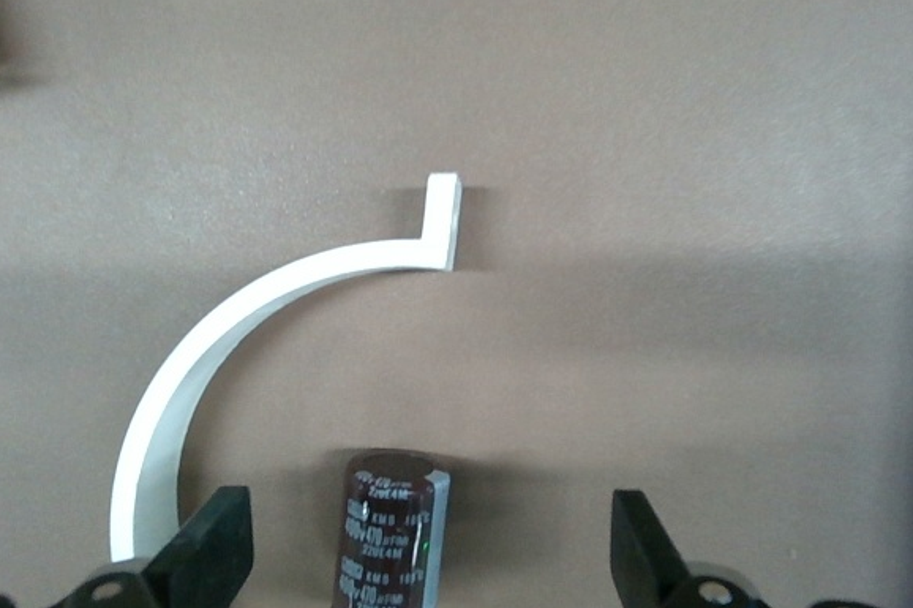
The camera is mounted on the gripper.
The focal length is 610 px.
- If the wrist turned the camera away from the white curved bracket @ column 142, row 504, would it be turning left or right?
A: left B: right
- B
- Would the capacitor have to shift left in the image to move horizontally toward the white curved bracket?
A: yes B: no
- A
